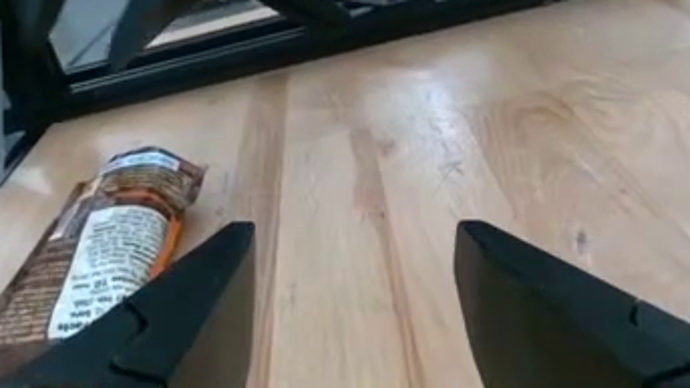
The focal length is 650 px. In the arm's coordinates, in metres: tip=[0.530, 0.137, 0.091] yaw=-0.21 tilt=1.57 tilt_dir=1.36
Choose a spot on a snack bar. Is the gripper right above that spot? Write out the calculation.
Snack bar: pixel (97, 252)
Going straight down, the gripper lands: below the image
Gap right in the image ≈ -0.108 m
Gap up in the image ≈ 0.132 m
Image right, in the arm's axes = (cos(yaw), sin(yaw)) = (cos(-0.21), sin(-0.21)) = (0.978, -0.208)
Image up, in the arm's axes = (-sin(yaw), cos(yaw)) = (0.208, 0.978)
Move = gap right × image right + gap up × image up = -0.108 × (0.978, -0.208) + 0.132 × (0.208, 0.978) = (-0.078, 0.152) m
Target = tip + move = (0.530, 0.137) + (-0.078, 0.152) = (0.452, 0.289) m
Length of the move = √((-0.078)² + 0.152²) = 0.171 m
Lined up (within 0.02 m)? 0.171 ≥ 0.02, so no
